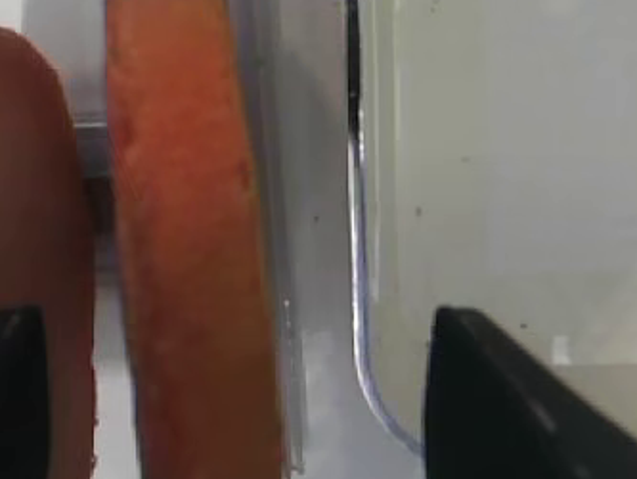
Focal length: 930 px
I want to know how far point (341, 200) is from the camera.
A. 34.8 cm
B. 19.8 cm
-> B
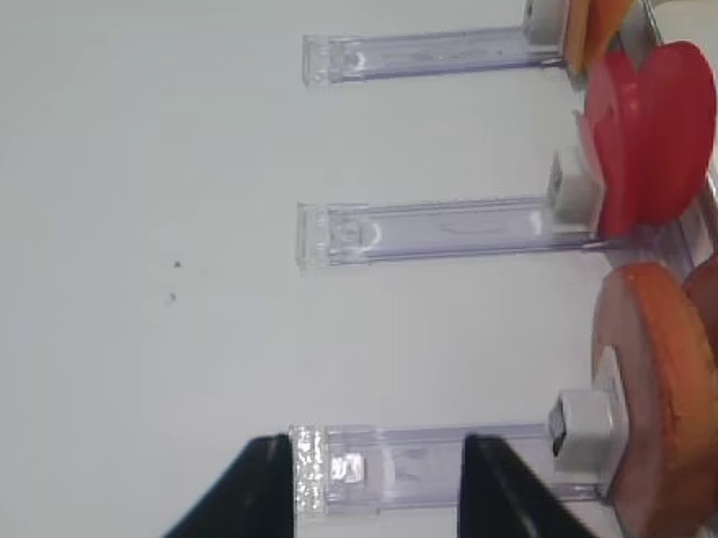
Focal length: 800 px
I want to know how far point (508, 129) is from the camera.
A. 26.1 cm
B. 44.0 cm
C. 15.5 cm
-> B
